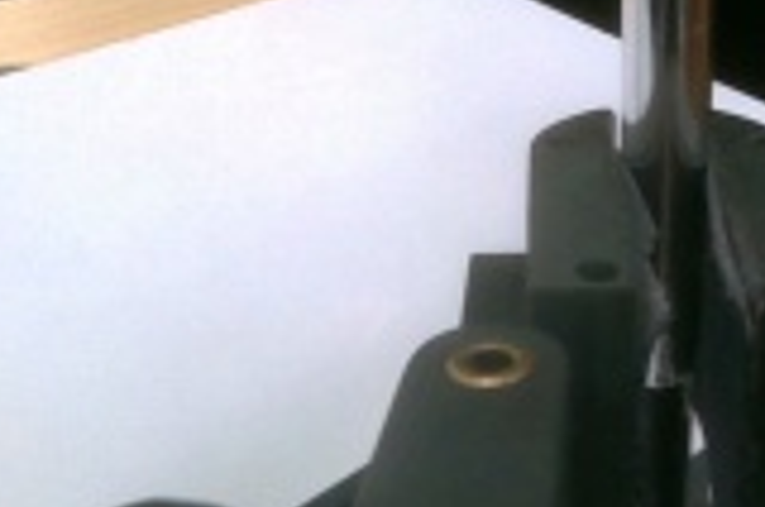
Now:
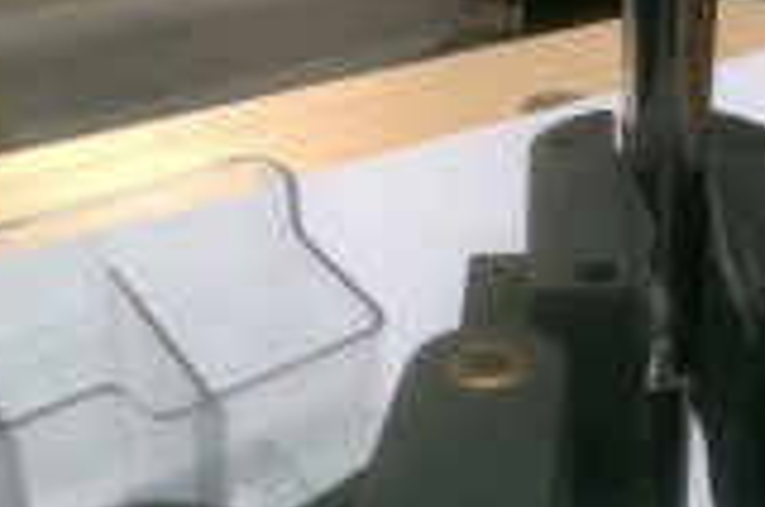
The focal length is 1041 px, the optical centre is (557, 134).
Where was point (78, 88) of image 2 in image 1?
out of view
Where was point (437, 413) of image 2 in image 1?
on the gripper
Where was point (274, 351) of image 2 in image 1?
out of view
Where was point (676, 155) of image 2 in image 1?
on the gripper
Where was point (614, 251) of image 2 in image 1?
on the gripper
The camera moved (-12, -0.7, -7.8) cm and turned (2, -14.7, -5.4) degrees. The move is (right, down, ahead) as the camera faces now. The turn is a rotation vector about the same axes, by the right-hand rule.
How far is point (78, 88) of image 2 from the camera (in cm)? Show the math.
Match in image 1: out of view, so can't triangulate
Estimated depth ≈ 172.2 cm
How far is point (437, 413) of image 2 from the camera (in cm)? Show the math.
Match in image 1: it moves with the camera, so can't triangulate
Estimated depth ≈ 6.5 cm
